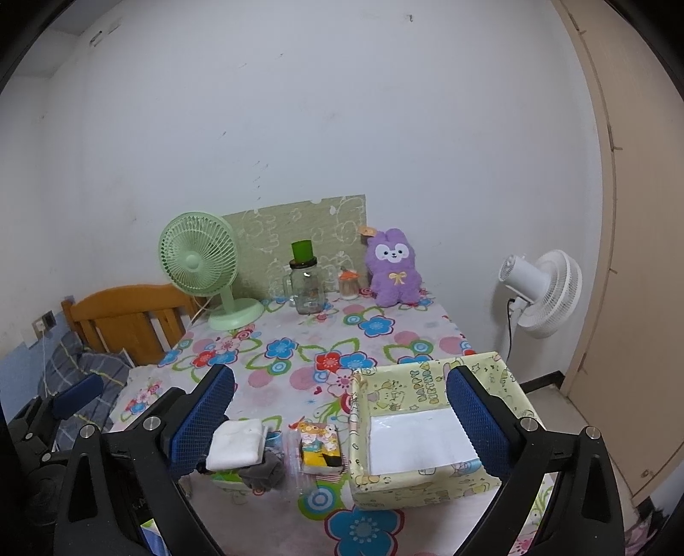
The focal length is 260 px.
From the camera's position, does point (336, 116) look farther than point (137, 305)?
No

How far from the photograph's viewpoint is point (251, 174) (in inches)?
26.83

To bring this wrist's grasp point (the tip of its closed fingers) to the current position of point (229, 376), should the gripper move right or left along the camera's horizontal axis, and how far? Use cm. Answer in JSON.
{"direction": "left", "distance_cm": 4.9}

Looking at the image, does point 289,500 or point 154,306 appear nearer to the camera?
point 289,500

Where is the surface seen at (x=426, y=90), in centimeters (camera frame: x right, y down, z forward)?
(25.7, -60.6, 58.1)

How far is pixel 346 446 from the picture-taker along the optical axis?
312 millimetres

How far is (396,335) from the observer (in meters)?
0.551

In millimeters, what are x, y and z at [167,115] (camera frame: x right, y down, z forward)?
(-562, -581, 571)

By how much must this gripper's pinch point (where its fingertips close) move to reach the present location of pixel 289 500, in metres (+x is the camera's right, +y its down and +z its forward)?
(-0.061, 0.211, 0.110)

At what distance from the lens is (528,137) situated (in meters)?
0.616

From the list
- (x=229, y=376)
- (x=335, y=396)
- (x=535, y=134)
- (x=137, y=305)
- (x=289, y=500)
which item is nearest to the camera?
(x=229, y=376)

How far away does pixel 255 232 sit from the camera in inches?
29.55

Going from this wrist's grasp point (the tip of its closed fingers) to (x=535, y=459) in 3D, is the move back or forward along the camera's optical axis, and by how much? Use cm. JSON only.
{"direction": "back", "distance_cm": 8.3}

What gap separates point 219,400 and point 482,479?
0.809 feet

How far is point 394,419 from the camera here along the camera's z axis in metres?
0.329

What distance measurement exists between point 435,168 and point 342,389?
0.654 metres

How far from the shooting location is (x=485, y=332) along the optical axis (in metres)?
0.898

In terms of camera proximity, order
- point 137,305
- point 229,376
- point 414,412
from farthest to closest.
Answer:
point 137,305
point 414,412
point 229,376

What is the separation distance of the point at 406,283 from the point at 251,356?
1.361 ft

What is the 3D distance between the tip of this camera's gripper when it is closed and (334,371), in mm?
356

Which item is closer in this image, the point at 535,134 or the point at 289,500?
the point at 289,500

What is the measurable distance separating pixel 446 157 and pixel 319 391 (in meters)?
0.716

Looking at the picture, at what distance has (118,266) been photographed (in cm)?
75.8

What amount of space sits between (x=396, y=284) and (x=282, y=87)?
2.157 ft

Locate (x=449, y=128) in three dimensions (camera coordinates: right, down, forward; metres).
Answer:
(0.331, -0.495, 0.630)

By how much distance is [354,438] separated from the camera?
0.731 ft

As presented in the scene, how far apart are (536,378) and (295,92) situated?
1619 mm
